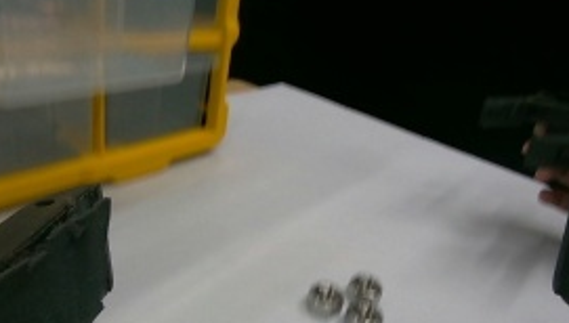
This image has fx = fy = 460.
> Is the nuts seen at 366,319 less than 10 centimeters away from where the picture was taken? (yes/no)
no
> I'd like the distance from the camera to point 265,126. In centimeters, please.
57 centimeters
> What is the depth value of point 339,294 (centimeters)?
29 centimeters
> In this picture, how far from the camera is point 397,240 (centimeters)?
38 centimeters
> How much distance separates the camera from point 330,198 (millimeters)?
431 millimeters
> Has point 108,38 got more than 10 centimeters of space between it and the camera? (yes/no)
yes
